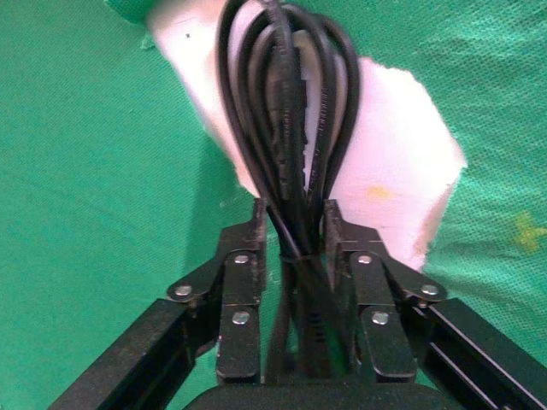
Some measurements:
1. does the spot at pixel (x=479, y=46) sit closer to the lens than the spot at pixel (x=195, y=137) does
(yes/no)
yes
2. Looking at this photo, what's the depth of the spot at pixel (x=358, y=184)?
16.1 cm
3. Farther one, the spot at pixel (x=216, y=43) or the spot at pixel (x=31, y=284)?
the spot at pixel (x=31, y=284)
